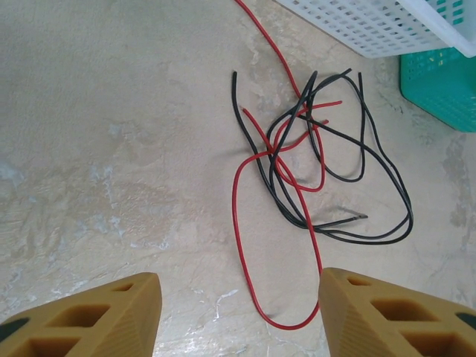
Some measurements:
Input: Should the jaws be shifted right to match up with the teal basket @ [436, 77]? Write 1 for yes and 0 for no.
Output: 1
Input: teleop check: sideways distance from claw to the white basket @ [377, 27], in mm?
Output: 135 millimetres to the right
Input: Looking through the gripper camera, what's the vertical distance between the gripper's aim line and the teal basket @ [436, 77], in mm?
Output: 27 millimetres up
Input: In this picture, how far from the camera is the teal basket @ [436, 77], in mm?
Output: about 346 millimetres
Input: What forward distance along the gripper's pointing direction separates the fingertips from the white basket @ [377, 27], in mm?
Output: about 245 millimetres
